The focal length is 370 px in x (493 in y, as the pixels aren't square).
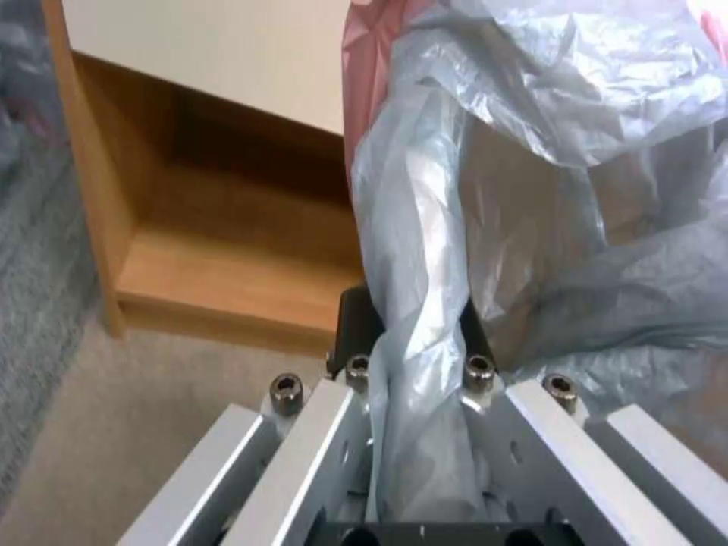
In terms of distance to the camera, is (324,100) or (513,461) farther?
(324,100)

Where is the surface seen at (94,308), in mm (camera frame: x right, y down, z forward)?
(-336, 30, 455)

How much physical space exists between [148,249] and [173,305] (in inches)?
2.61

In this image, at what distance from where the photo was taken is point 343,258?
1.766 feet

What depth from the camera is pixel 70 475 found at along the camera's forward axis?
1.180 ft

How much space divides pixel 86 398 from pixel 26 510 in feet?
0.288

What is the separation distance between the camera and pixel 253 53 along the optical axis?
0.267 m

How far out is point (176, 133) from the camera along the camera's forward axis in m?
0.545

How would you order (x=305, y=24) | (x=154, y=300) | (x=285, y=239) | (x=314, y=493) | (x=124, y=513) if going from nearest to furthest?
1. (x=314, y=493)
2. (x=305, y=24)
3. (x=124, y=513)
4. (x=154, y=300)
5. (x=285, y=239)

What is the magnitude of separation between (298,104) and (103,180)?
196 mm

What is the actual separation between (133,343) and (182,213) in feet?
0.444

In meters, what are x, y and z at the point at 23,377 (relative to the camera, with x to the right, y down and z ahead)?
(-0.366, 0.081, 0.393)

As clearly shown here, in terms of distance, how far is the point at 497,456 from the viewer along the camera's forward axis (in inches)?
3.55

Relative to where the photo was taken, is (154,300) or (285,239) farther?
(285,239)

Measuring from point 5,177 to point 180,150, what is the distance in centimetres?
22.7

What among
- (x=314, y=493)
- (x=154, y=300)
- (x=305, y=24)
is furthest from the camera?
(x=154, y=300)

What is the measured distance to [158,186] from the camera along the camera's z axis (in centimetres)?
49.4

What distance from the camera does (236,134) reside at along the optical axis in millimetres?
607

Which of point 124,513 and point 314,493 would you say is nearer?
point 314,493

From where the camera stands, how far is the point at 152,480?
14.80 inches

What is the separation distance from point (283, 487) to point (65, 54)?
1.026 ft

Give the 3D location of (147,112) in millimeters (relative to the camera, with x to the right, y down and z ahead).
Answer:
(-250, -141, 422)

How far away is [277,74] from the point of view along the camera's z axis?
278mm
